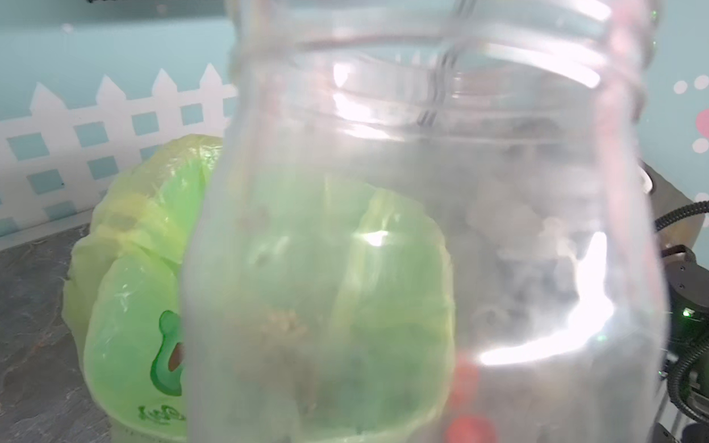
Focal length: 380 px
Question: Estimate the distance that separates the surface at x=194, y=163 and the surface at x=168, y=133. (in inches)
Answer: 12.9 inches

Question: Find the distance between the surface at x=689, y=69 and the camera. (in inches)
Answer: 21.3 inches

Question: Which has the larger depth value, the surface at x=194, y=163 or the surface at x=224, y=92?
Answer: the surface at x=224, y=92

